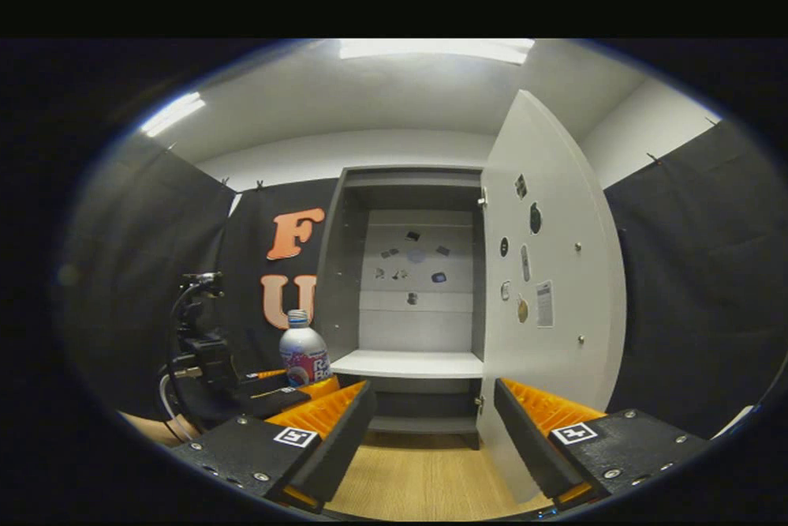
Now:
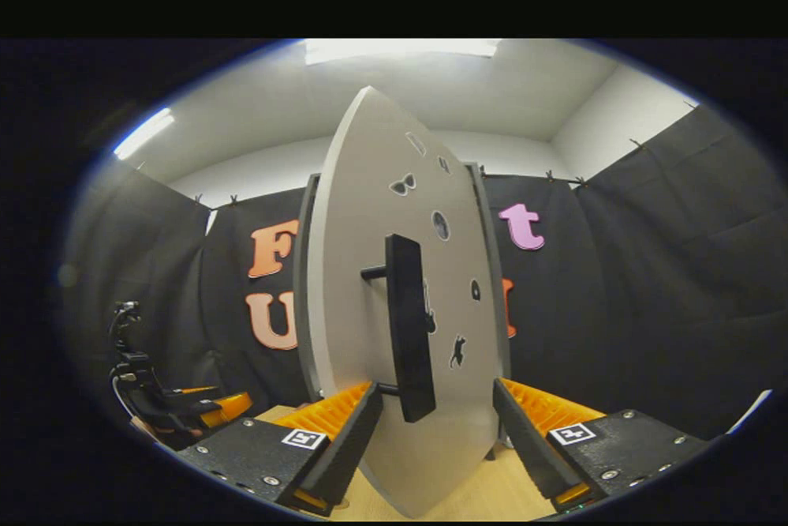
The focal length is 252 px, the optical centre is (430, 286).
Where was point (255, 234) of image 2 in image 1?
[277, 219]
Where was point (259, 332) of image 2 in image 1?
[269, 312]
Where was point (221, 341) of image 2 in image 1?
[231, 317]
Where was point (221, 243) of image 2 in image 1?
[242, 225]
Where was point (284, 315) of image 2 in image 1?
[297, 297]
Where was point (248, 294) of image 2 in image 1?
[263, 275]
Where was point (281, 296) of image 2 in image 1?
[297, 279]
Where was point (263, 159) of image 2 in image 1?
[291, 149]
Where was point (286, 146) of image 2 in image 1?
[315, 137]
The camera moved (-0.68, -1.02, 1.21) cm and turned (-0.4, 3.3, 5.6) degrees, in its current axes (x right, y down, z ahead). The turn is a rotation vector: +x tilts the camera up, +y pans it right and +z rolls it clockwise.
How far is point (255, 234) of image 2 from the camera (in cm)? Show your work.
Match in image 1: (277, 219)
Lens distortion: too large to triangulate
Depth: about 32.4 cm
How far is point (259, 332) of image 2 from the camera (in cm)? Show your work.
Match in image 1: (269, 312)
Lens distortion: too large to triangulate
Depth: about 30.9 cm
